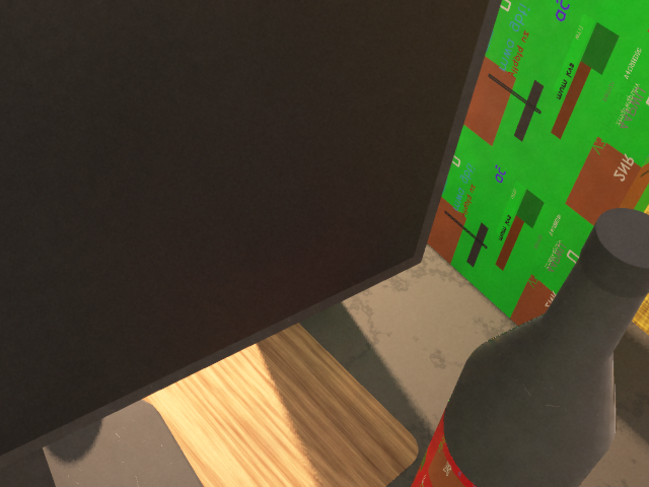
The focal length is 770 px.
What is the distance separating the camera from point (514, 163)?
557 mm

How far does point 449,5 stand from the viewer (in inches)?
12.40

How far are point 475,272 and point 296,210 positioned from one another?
0.328 metres

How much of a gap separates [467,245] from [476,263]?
17 millimetres

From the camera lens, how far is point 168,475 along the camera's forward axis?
50.4 centimetres

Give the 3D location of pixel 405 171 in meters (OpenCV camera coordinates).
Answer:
(0.040, -0.036, 0.383)

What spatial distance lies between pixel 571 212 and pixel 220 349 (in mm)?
275

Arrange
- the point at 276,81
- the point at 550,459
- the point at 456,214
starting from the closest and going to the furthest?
1. the point at 276,81
2. the point at 550,459
3. the point at 456,214

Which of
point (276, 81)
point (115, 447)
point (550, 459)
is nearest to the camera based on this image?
point (276, 81)

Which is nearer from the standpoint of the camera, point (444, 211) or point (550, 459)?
point (550, 459)

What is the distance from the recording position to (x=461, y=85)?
360 millimetres

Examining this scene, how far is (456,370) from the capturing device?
1.952ft

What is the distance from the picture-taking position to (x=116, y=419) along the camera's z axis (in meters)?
0.526

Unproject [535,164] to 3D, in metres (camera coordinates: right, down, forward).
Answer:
(0.149, -0.056, 0.541)

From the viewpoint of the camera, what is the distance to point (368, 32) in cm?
29.8

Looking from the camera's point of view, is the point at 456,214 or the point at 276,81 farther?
the point at 456,214

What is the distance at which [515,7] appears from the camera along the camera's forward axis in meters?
0.498

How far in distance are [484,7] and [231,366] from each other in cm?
34.2

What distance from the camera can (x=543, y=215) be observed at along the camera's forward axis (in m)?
0.556

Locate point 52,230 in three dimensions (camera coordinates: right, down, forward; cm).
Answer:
(-9.5, -0.4, 27.2)

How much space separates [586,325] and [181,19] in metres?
0.188

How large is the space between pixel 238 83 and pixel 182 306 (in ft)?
0.387

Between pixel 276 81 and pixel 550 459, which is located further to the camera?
pixel 550 459
